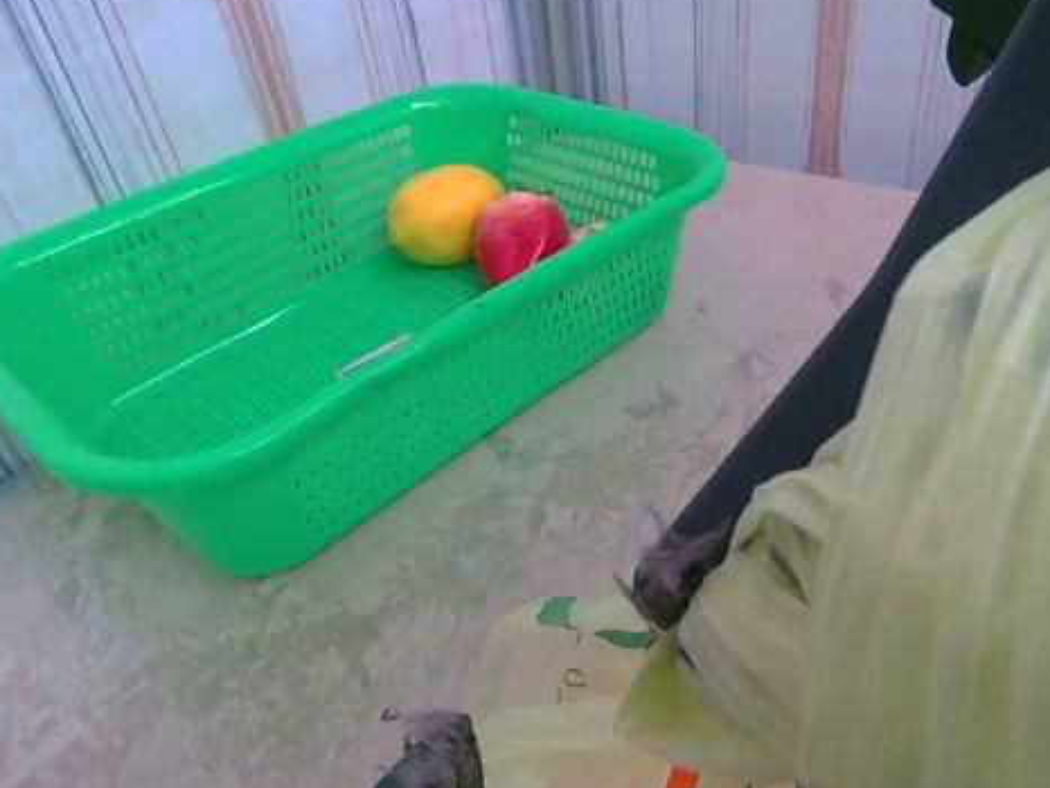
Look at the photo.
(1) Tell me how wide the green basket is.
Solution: 341 mm
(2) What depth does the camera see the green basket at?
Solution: 537 mm
